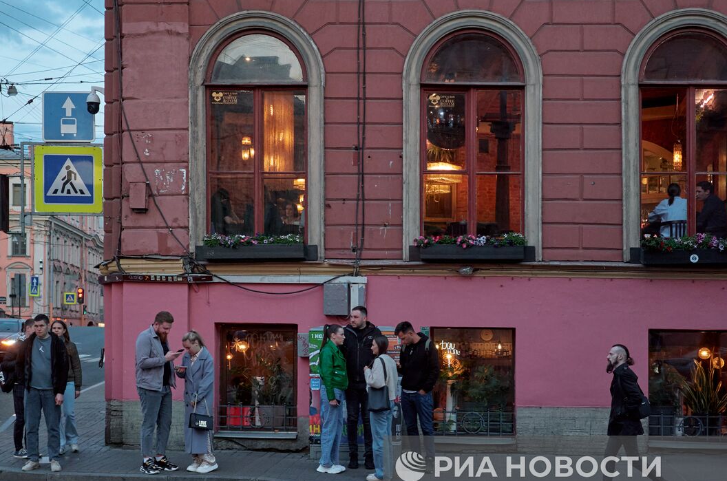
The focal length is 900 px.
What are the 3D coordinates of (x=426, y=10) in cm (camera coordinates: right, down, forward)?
(96, -348, 1378)

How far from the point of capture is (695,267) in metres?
13.3

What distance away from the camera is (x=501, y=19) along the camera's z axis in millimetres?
13658

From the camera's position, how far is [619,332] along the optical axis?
13.3 meters

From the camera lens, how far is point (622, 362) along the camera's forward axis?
9.96 metres

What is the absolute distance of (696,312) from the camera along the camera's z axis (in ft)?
43.7

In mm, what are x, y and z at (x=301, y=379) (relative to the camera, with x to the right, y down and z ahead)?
(-934, 2087, 13526)

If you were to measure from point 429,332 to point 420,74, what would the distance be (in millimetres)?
3898

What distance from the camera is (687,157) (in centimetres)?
1375

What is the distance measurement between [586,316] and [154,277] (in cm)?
647

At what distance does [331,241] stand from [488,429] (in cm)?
367

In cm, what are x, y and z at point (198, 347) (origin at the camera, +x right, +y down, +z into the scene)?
(-209, 136, 1149)

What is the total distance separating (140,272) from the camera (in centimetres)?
1364

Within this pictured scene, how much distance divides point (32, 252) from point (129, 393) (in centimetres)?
6458

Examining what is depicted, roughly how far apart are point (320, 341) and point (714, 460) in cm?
583

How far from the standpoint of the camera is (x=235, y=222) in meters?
14.0

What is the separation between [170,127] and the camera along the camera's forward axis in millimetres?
13752

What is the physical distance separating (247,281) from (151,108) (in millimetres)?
2987
